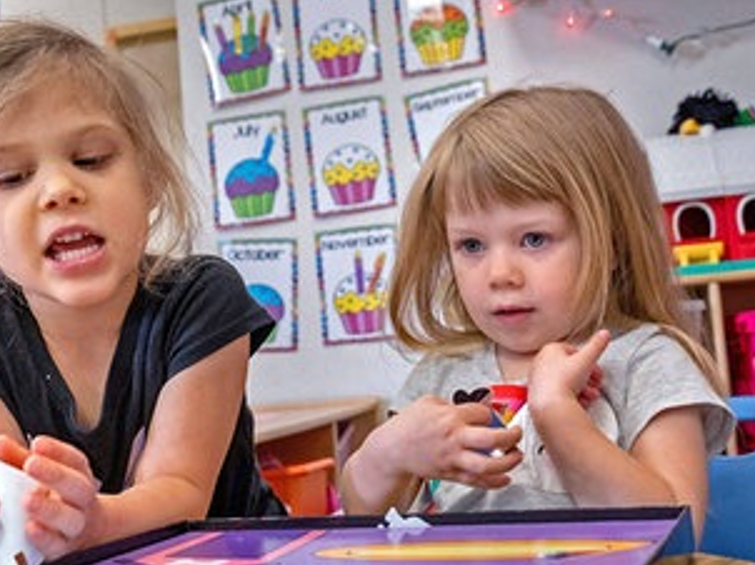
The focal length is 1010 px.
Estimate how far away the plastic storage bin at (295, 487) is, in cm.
176.7
